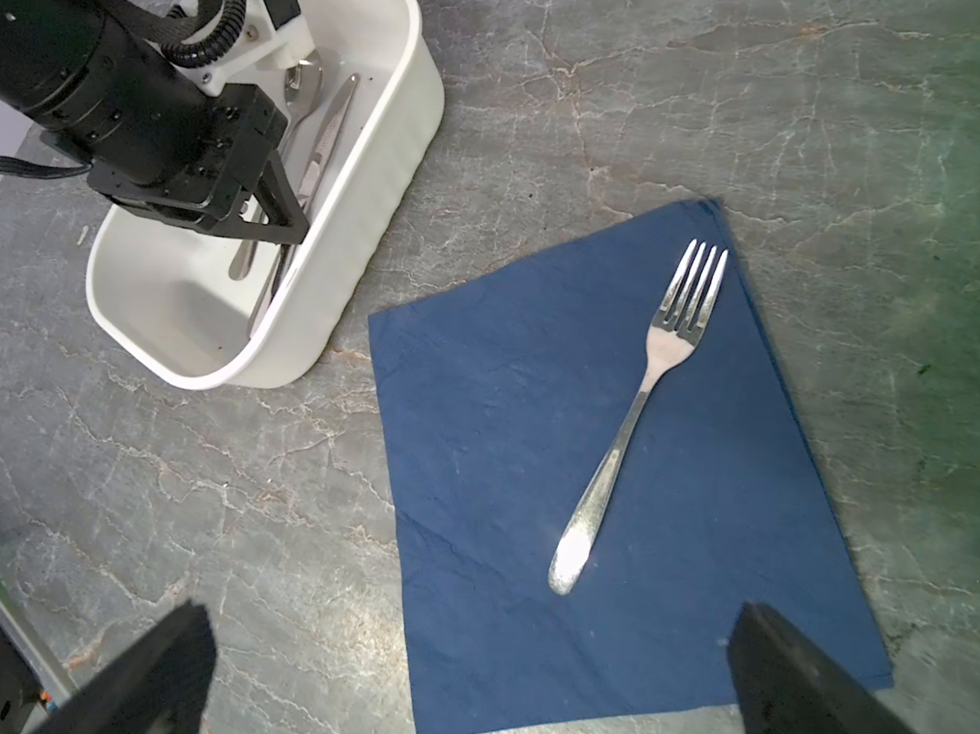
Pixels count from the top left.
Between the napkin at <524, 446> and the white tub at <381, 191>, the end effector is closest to the napkin.
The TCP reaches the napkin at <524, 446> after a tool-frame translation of 0.031 m to the right, 0.089 m down and 0.159 m forward.
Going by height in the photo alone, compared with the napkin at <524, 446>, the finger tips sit lower.
